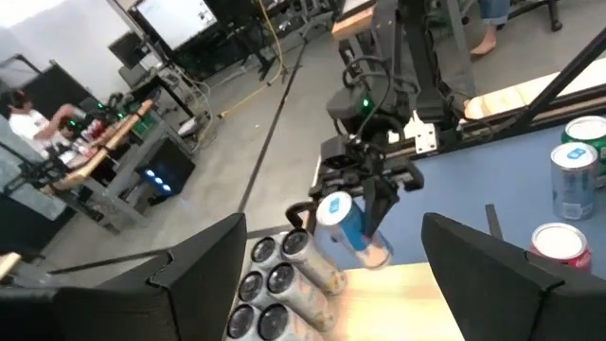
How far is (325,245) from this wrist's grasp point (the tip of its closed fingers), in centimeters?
69.8

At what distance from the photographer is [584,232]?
0.496 meters

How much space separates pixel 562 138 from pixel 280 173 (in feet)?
7.695

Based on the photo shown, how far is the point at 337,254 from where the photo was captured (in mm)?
745

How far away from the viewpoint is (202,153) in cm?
409.5

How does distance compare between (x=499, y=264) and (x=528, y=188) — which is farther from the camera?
(x=528, y=188)

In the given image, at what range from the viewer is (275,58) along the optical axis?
5351mm

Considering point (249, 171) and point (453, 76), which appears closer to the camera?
point (453, 76)

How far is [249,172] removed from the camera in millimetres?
3047

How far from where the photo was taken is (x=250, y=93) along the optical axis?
4846 mm

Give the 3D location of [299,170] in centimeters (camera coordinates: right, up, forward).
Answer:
(-4.7, 2.2, 262.6)

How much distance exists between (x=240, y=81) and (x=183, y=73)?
36.66 inches

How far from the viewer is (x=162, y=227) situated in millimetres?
3179

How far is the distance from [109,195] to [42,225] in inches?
87.34

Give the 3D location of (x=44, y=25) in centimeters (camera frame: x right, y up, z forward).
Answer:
(-319.9, 182.5, 373.1)

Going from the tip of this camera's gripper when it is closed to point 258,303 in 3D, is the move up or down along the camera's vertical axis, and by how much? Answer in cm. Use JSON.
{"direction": "down", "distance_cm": 19.1}

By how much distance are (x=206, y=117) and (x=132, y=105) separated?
1.268 m

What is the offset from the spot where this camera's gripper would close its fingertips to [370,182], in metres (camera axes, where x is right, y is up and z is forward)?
(0.086, 0.006, 0.339)

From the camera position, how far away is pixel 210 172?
3534 millimetres

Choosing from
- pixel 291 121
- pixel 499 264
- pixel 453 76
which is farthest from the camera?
pixel 291 121

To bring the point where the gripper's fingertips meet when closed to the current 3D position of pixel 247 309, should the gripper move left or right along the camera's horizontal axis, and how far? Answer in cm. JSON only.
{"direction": "left", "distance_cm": 10.3}

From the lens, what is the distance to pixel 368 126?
49.1 centimetres

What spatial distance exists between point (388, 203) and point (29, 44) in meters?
5.052

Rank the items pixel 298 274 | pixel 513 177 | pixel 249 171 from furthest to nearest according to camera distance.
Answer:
1. pixel 249 171
2. pixel 513 177
3. pixel 298 274

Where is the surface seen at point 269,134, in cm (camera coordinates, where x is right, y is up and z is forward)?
(-40.3, 44.5, 346.4)

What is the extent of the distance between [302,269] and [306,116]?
2.899 metres
